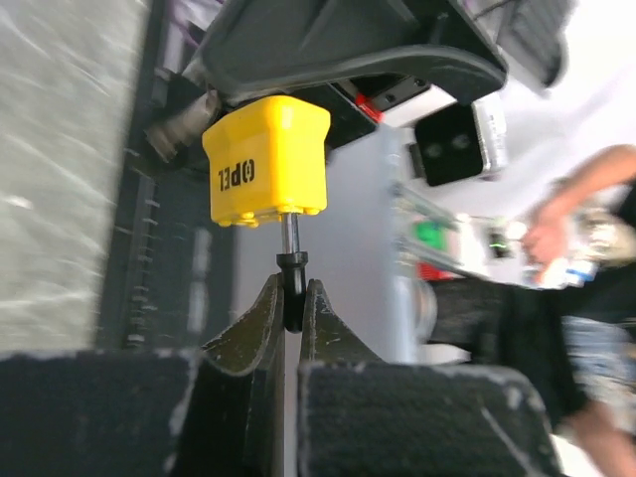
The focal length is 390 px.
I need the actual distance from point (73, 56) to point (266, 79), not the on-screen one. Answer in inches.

Estimated: 15.6 inches.

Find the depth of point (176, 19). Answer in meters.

The depth is 0.493 meters.

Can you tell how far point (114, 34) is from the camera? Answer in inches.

Depth: 16.8 inches.

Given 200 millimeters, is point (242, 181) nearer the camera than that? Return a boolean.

true

